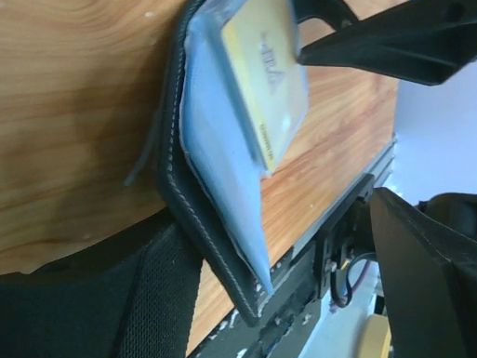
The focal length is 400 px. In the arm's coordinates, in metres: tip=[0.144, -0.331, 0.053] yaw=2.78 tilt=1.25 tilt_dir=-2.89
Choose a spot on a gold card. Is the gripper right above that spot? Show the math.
Gold card: at (258, 33)
Where the gripper would land: (187, 175)
Offset right in the picture ≈ 0.033 m
Offset up in the picture ≈ 0.056 m
Picture right, in the arm's axes = (cos(yaw), sin(yaw)) = (cos(2.78), sin(2.78)) = (-0.935, 0.354)
Picture up, in the arm's axes = (-sin(yaw), cos(yaw)) = (-0.354, -0.935)
Move = offset right * picture right + offset up * picture up = 0.033 * (-0.935, 0.354) + 0.056 * (-0.354, -0.935) = (-0.051, -0.041) m
New position = tip + move = (0.144, -0.331) + (-0.051, -0.041) = (0.093, -0.372) m
Distance to move = sqrt((-0.051)^2 + (-0.041)^2) = 0.065 m
Lined up (within 0.02 m)? 0.065 >= 0.02, so no
